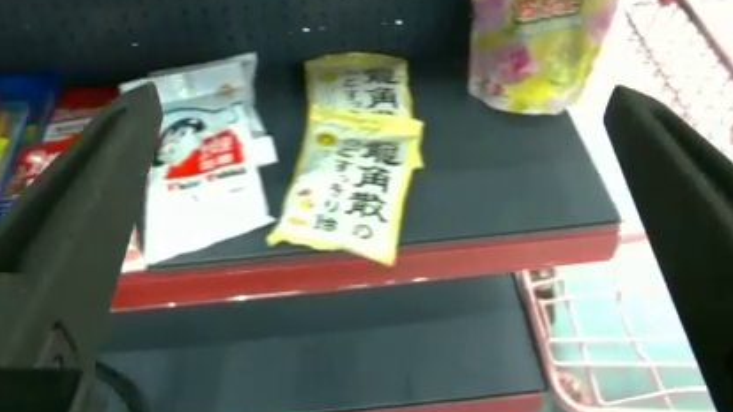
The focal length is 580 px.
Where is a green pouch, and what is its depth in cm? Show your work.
Position in the image: (542, 18)
Edges: (472, 20), (605, 34)
Apparent size = √((605 − 472)² + (34 − 20)²) = 134 px
True size ≈ 15.5 cm
Distance from the camera = focal length × true size / apparent size = 580 × 15.5 / 134 = 67.1 cm
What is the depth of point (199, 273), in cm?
60.1
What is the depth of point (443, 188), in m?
0.662
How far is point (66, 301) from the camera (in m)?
0.079
